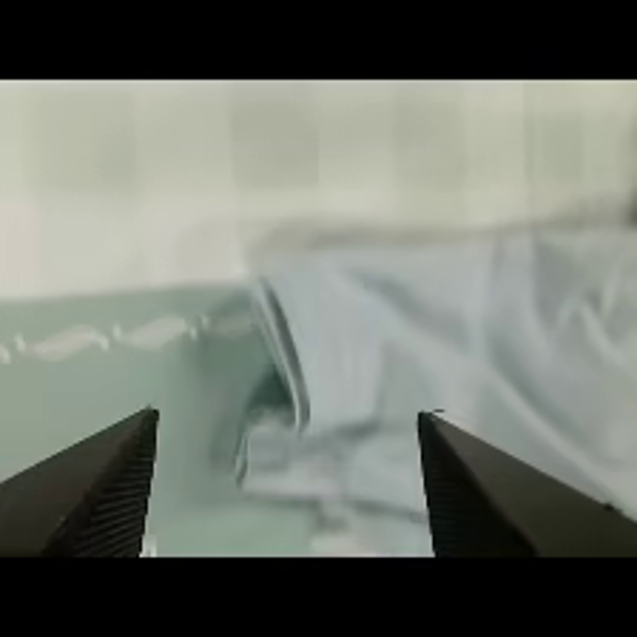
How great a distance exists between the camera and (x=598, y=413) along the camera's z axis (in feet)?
1.213

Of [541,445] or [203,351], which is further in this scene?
[541,445]

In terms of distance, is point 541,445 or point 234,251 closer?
point 234,251

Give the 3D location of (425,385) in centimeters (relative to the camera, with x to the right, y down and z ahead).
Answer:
(6.0, 2.6, 31.9)

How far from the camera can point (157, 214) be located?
0.862ft

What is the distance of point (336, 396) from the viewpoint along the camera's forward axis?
299mm

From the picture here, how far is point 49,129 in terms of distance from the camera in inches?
9.66

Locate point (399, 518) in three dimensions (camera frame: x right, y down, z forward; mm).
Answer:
(48, 88, 316)

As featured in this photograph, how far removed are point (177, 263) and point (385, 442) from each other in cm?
12.4

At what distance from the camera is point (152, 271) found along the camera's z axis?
0.861ft

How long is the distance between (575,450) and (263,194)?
0.218m

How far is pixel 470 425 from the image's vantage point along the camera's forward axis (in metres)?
0.332

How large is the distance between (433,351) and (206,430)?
0.115 metres

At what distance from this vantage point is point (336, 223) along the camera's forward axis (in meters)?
0.296

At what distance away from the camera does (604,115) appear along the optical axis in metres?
0.362

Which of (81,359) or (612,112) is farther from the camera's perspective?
(612,112)

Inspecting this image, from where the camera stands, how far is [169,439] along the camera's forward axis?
268mm

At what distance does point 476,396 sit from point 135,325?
169mm

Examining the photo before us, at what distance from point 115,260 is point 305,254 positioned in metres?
0.080

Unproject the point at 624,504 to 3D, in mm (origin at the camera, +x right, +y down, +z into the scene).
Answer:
(184, 99, 383)
